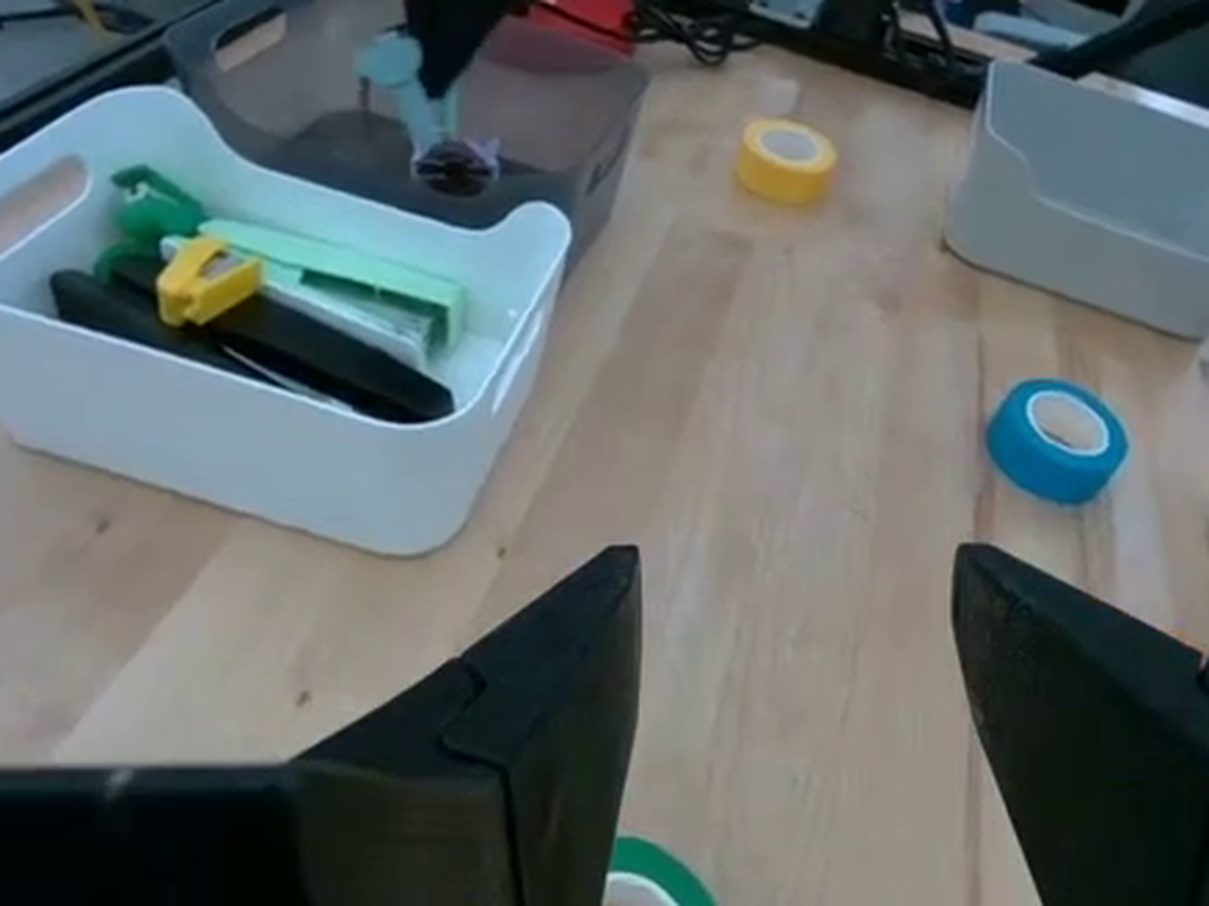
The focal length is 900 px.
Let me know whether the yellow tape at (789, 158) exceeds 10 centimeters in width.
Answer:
no
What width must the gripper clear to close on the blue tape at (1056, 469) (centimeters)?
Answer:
approx. 5.9 centimeters
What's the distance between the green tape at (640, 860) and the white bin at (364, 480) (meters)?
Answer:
approx. 0.147 meters
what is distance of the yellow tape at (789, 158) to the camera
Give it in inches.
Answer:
approx. 21.7 inches
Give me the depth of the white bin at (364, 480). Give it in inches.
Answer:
approx. 11.5 inches
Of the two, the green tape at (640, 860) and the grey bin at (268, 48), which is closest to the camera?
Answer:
the green tape
